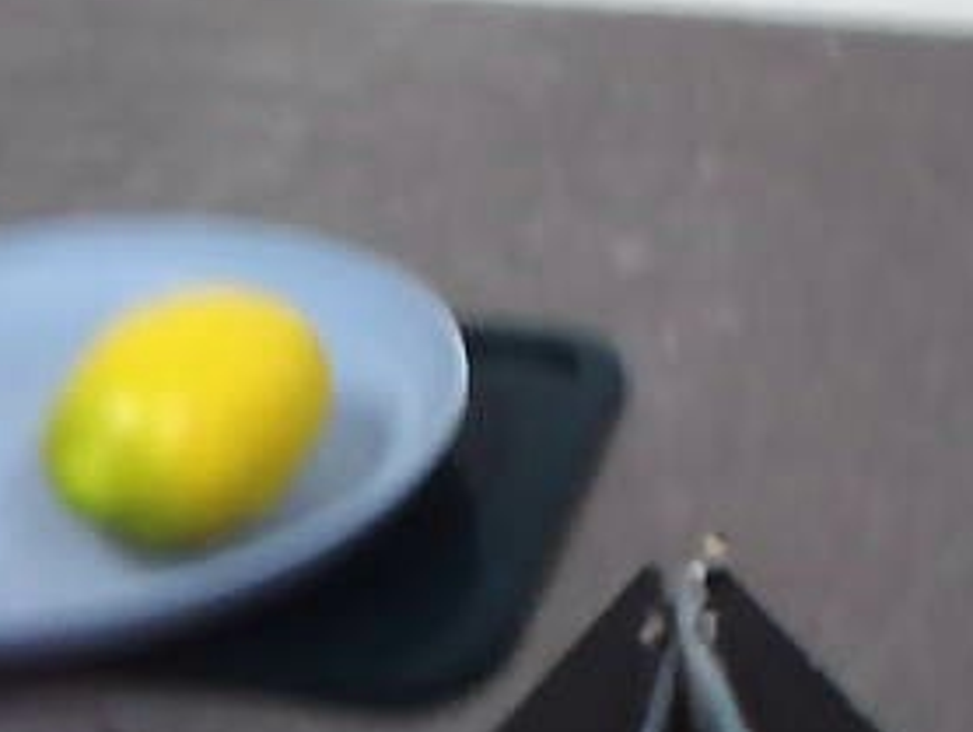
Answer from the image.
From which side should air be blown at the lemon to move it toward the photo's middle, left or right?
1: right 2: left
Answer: 2: left
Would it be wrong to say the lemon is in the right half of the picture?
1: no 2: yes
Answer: 2: yes
